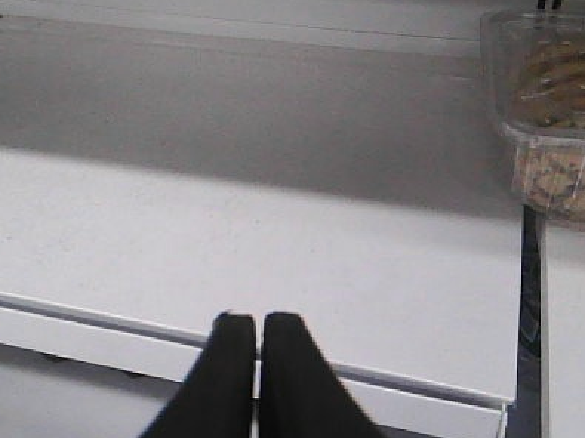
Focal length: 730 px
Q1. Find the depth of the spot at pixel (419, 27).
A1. About 64.1cm

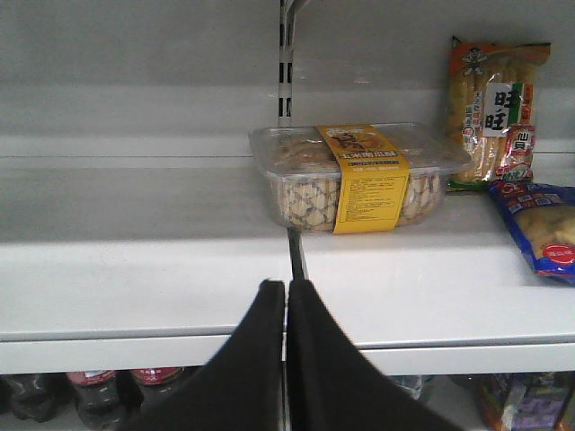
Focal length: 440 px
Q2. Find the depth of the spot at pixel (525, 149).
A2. About 59.4cm

